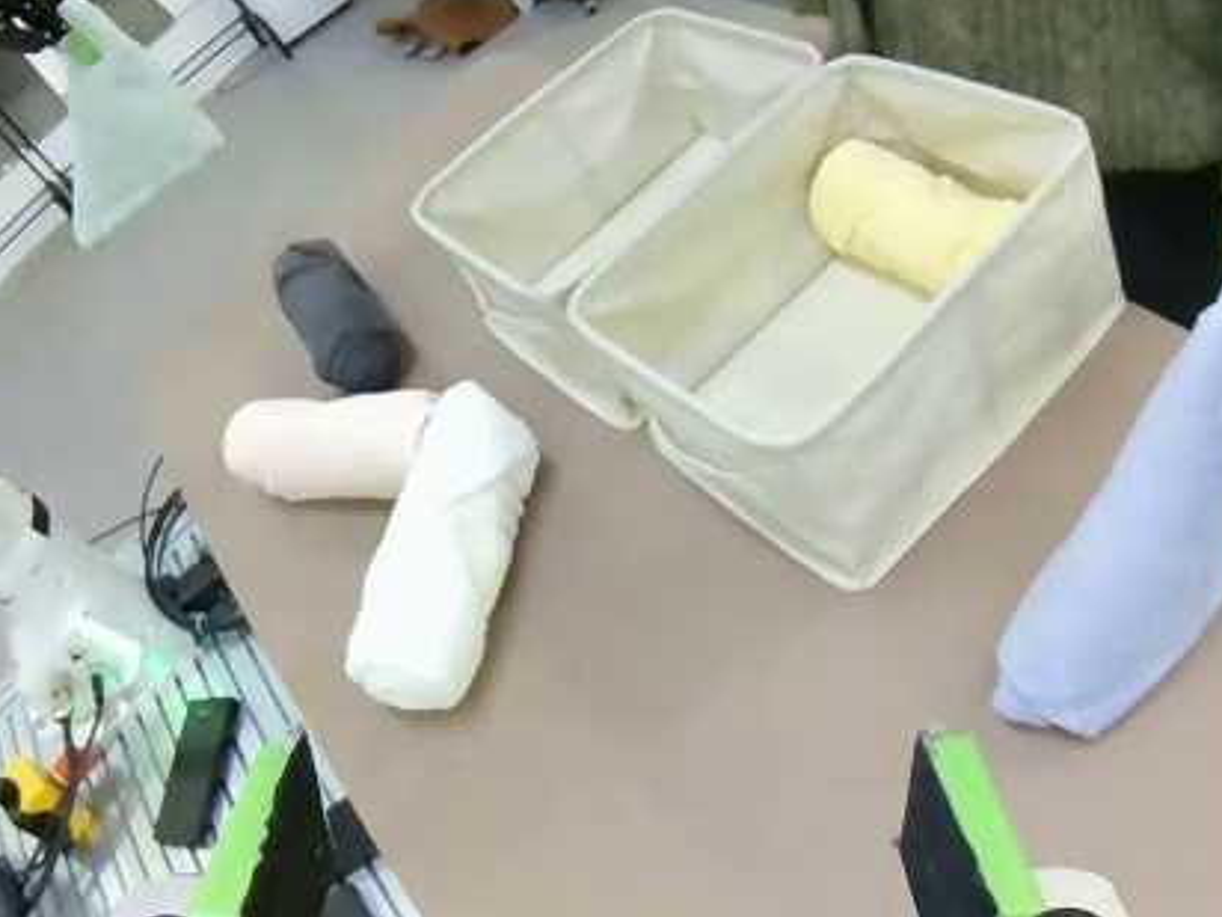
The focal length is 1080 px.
Which way, right or left in the camera's view, would the yellow roll @ (891, 215) move if kicked on the side turned toward the white roll @ (434, 577)? -> Right.
Which direction, right or left in the image, do you nudge the yellow roll @ (891, 215) to move it farther from the white roll @ (434, 577)? -> Right.
Would panning the wrist camera slightly left bring the blue towel @ (1134, 586) nearer the image centre? -> No.
